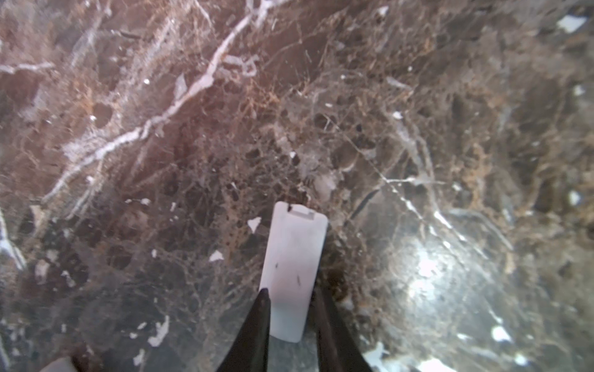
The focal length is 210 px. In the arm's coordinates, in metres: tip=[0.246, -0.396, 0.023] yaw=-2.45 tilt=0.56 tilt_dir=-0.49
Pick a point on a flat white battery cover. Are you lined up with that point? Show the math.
Flat white battery cover: at (292, 258)
Spot straight below the gripper: (291, 295)
Gap right in the image ≈ 0.001 m
Gap up in the image ≈ 0.016 m
Image right, in the arm's axes = (cos(yaw), sin(yaw)) = (cos(-2.45), sin(-2.45)) = (-0.770, -0.638)
Image up, in the arm's axes = (-sin(yaw), cos(yaw)) = (0.638, -0.770)
Move = gap right * image right + gap up * image up = 0.001 * (-0.770, -0.638) + 0.016 * (0.638, -0.770) = (0.009, -0.013) m
New position = tip + move = (0.246, -0.396) + (0.009, -0.013) = (0.255, -0.409) m
Distance to move = sqrt(0.009^2 + (-0.013)^2) = 0.016 m
Lined up (within 0.02 m)? 0.016 < 0.02, so yes
